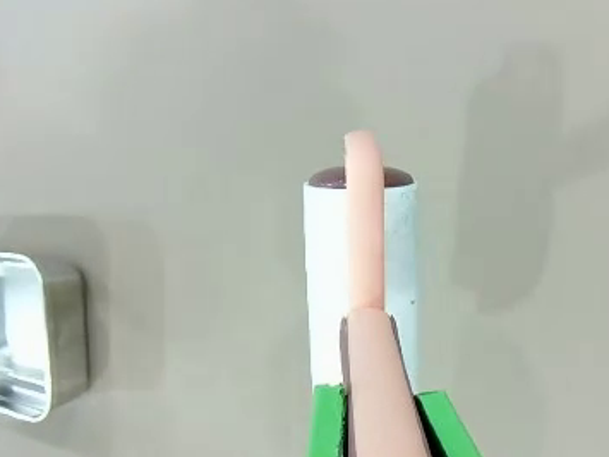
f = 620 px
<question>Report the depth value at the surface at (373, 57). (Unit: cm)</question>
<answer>Close to 37.5 centimetres.</answer>
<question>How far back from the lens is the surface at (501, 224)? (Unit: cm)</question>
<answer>I'd estimate 34.4 centimetres.</answer>
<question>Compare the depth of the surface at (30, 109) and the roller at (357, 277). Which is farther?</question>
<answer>The surface at (30, 109), by depth.</answer>
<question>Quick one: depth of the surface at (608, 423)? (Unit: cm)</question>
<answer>Its depth is about 31.7 centimetres.</answer>
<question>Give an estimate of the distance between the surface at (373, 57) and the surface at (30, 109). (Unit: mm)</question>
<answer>Best guess: 313 millimetres.</answer>
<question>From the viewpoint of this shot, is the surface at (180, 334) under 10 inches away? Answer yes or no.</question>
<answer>No.</answer>
